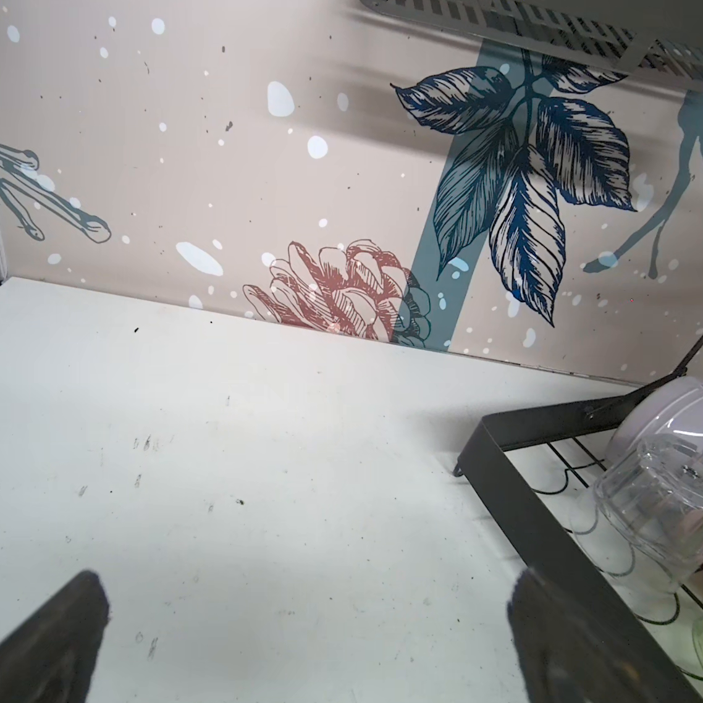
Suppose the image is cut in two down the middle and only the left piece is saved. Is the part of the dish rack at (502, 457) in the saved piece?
no
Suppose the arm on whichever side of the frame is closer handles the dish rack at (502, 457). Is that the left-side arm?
no
